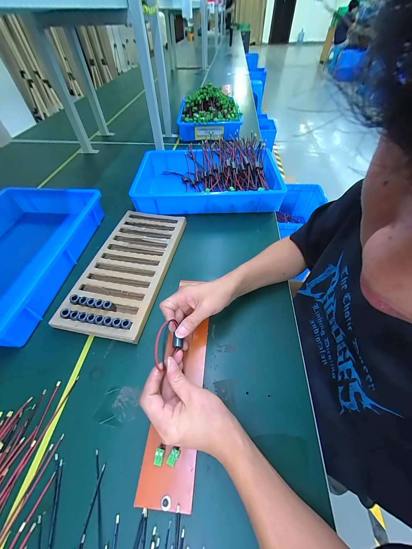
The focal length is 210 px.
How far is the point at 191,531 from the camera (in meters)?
0.25

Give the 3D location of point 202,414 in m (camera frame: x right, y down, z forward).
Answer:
(-0.005, 0.170, 0.251)

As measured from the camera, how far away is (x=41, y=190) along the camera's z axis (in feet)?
1.86

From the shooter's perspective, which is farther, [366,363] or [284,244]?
[284,244]

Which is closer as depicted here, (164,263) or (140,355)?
(140,355)

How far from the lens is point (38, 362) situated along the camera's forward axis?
373 millimetres

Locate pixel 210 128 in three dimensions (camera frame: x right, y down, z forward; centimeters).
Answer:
(1.8, -63.0, 89.7)

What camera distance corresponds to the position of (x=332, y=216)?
0.36 m

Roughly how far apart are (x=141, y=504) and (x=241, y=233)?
55.0cm

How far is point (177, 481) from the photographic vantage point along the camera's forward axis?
0.877 feet

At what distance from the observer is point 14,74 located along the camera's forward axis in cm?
163.4

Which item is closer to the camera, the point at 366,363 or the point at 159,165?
the point at 366,363

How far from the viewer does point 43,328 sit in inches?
16.71

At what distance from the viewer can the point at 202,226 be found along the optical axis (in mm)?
599

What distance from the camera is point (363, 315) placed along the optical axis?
0.24 metres

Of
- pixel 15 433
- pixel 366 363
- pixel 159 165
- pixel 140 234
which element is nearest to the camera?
pixel 366 363

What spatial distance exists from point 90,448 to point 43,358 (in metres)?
0.18

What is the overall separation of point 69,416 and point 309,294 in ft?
1.48

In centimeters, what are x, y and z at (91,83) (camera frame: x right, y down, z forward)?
(-99.3, -165.9, 179.8)

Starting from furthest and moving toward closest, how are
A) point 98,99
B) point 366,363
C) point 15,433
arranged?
1. point 98,99
2. point 15,433
3. point 366,363

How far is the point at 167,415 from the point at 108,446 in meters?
0.14

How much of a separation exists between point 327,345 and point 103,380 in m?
0.38

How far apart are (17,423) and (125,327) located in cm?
20.0
